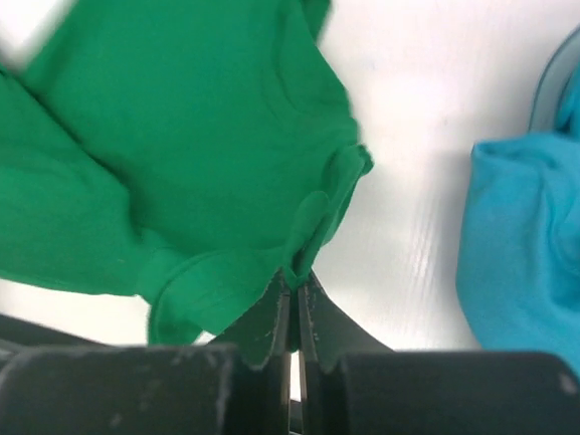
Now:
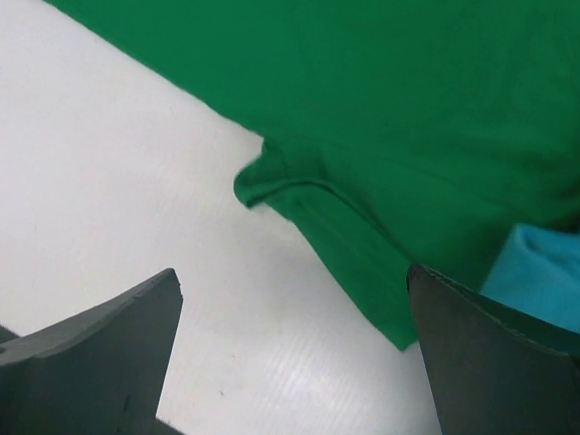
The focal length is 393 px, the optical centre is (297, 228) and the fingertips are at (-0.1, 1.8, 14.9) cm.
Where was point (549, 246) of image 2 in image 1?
[505, 148]
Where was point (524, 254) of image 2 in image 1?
[483, 160]
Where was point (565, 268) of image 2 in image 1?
[518, 159]
